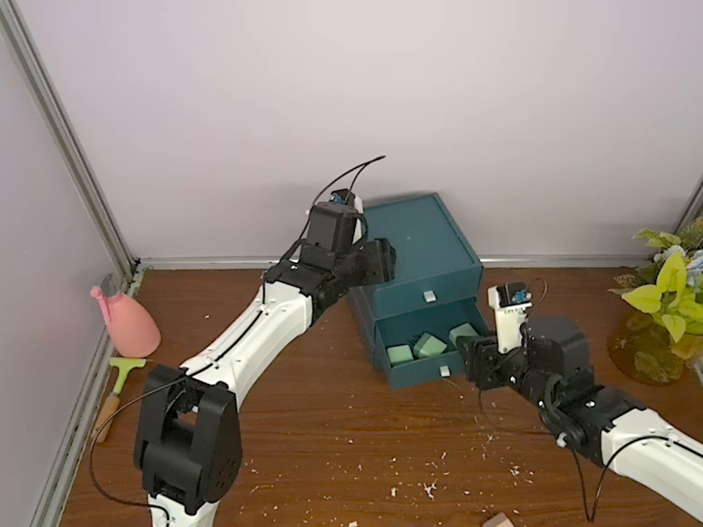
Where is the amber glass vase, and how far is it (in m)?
(668, 332), 0.800 m
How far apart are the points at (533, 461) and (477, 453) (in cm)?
9.4
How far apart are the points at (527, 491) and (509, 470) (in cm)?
4.2
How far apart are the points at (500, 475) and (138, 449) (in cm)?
59.4
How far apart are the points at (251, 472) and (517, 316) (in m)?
0.506
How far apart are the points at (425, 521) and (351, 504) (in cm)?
11.9
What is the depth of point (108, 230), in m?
1.169
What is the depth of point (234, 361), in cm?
57.8
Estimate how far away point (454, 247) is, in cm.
96.0
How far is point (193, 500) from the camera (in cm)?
55.8
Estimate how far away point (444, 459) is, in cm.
94.3
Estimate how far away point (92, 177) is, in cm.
109.4
